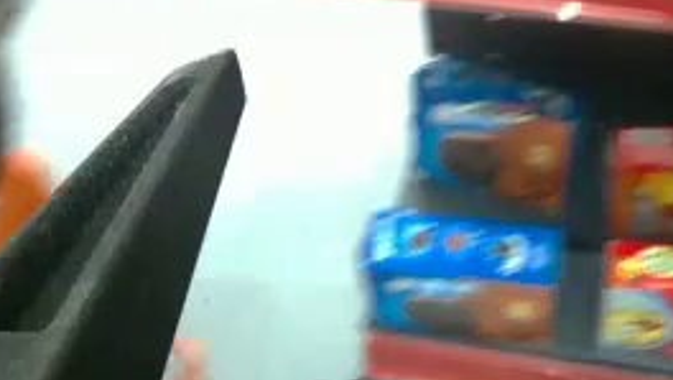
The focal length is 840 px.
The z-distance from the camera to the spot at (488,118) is 612mm.
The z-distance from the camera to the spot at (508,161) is 632mm.
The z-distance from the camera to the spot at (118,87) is 1462mm.
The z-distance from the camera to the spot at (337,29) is 1457mm.
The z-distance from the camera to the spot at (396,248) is 592mm.
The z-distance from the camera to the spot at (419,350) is 642mm.
